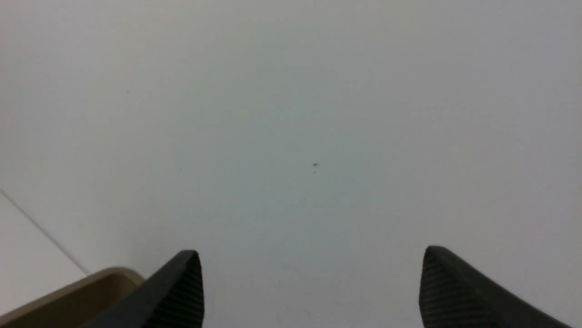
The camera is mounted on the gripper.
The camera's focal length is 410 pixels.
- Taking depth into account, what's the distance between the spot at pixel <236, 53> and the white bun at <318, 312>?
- The camera can't see the white bun from here.
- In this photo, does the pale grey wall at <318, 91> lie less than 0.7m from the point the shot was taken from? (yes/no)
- Yes.
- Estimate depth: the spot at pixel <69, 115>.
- 0.571m.
